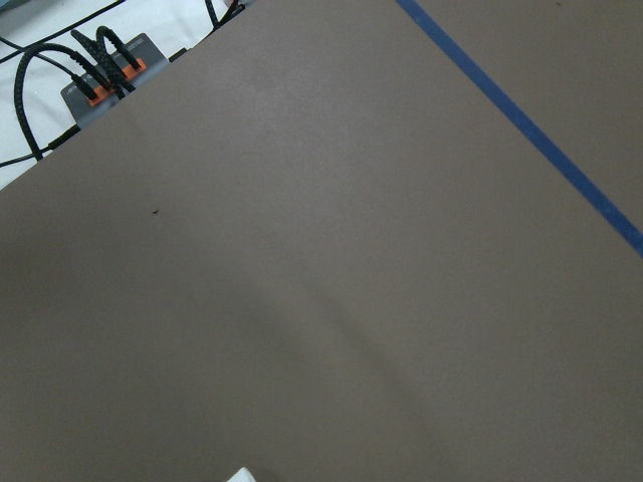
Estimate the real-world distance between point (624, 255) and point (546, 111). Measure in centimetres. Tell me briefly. Approximately 9.9 centimetres.
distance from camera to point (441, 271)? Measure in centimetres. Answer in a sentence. Point (441, 271) sits about 27.6 centimetres away.
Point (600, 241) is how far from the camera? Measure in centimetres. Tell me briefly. About 27.3 centimetres.
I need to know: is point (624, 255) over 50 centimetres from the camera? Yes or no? no
